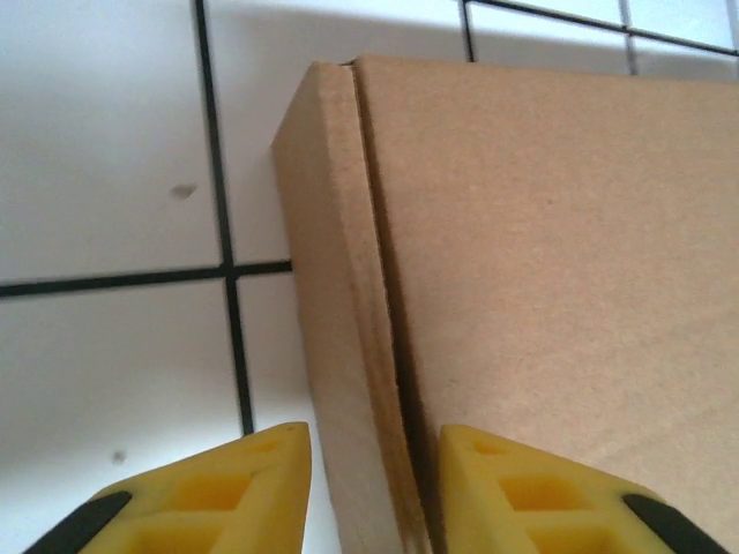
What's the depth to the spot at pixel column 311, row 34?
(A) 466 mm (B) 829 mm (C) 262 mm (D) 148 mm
D
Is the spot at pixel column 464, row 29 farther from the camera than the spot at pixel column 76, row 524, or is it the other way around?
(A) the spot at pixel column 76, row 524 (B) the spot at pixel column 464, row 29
B
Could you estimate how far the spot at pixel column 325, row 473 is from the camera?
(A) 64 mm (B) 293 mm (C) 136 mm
C
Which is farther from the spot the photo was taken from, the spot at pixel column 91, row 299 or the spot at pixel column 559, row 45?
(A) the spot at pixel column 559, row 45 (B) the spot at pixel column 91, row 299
A
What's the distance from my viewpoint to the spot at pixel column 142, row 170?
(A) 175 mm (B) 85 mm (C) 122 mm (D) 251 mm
C
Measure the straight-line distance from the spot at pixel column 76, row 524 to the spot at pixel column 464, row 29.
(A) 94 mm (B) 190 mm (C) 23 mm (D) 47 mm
B
